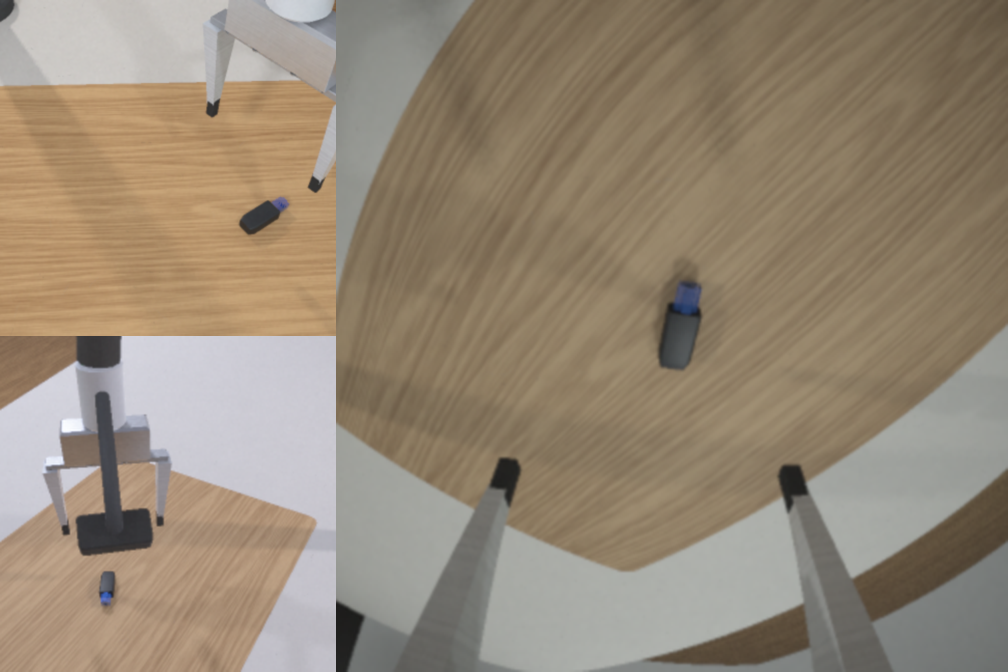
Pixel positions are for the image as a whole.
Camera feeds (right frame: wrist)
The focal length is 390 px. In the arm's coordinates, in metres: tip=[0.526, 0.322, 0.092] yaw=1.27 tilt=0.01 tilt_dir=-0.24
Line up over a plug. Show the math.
Plug: pixel (680, 327)
Spot straight below the gripper: (652, 337)
Error right in the image ≈ 0.015 m
Error up in the image ≈ 0.014 m
Image right, in the arm's axes = (cos(yaw), sin(yaw)) = (cos(1.27), sin(1.27)) = (0.296, 0.955)
Image up, in the arm's axes = (-sin(yaw), cos(yaw)) = (-0.955, 0.296)
Move = error right × image right + error up × image up = 0.015 × (0.296, 0.955) + 0.014 × (-0.955, 0.296) = (-0.009, 0.018) m
Target = tip + move = (0.526, 0.322) + (-0.009, 0.018) = (0.517, 0.340) m
Length of the move = √((-0.009)² + 0.018²) = 0.02012 m
Already lined up (within 0.02 m)? 0.02012 ≥ 0.02, so no
